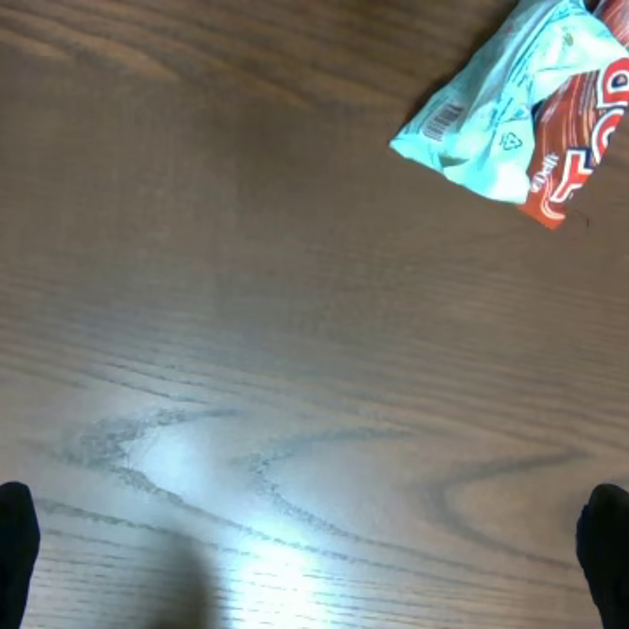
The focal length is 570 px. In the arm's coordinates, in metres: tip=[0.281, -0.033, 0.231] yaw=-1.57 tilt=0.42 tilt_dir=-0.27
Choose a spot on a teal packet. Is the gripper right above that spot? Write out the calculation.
Teal packet: pixel (495, 114)
Going straight down, the gripper lands at: (256, 351)
Gap right in the picture ≈ 0.119 m
Gap up in the picture ≈ 0.128 m
Picture right, in the arm's axes = (cos(yaw), sin(yaw)) = (cos(-1.57), sin(-1.57)) = (0.001, -1.000)
Picture up, in the arm's axes = (-sin(yaw), cos(yaw)) = (1.000, 0.001)
Move = gap right × picture right + gap up × picture up = 0.119 × (0.001, -1.000) + 0.128 × (1.000, 0.001) = (0.128, -0.119) m
Goal = tip + move = (0.281, -0.033) + (0.128, -0.119) = (0.409, -0.152) m
Length of the move = √(0.128² + (-0.119)²) = 0.175 m
Lined up (within 0.02 m)? 0.175 ≥ 0.02, so no
